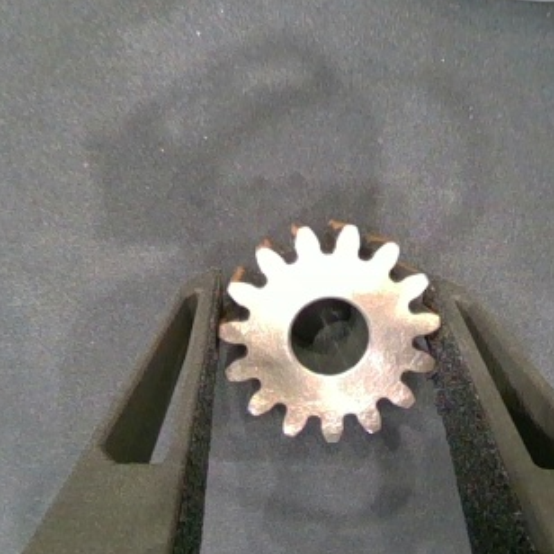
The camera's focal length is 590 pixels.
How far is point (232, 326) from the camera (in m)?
0.114
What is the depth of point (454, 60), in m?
0.124
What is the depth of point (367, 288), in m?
0.112
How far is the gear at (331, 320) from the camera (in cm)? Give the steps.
True span: about 3.8 cm
Endpoints: (315, 415), (348, 225)
Span in the image = sqrt((348 - 315)^2 + (415 - 225)^2) = 193 px
Depth = focal length * true span / span in the image = 590 * 3.8 / 193 = 11.6 cm
